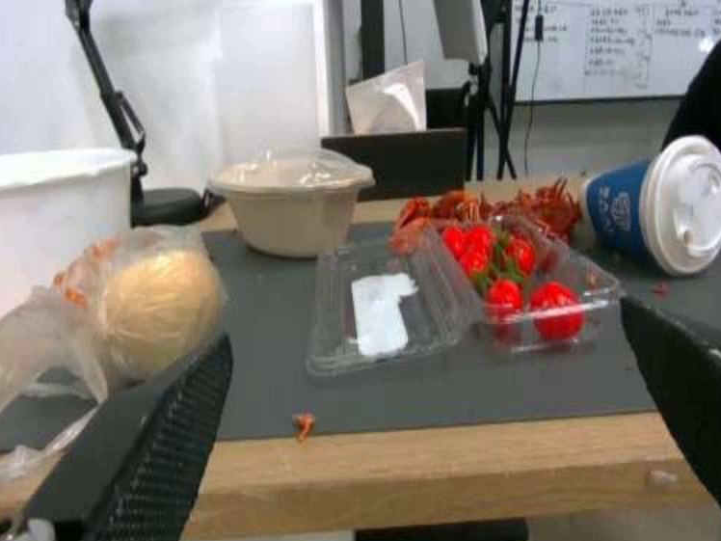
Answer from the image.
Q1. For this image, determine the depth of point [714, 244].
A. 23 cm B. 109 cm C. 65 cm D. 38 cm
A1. D

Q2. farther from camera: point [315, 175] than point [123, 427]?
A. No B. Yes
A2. B

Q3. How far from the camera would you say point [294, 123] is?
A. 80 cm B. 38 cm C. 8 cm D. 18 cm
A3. A

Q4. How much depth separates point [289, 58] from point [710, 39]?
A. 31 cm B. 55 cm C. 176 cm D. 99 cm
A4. C

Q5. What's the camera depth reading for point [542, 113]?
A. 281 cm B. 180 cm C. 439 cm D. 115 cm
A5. A

